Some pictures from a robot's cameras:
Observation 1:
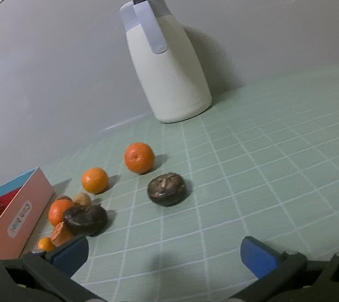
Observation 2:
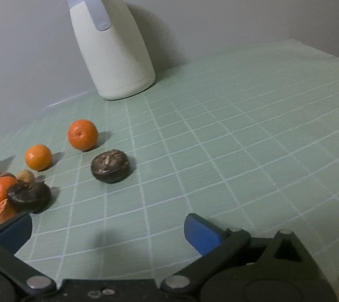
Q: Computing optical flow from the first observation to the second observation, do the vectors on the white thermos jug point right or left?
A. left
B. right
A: A
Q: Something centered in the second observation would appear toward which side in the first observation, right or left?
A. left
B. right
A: B
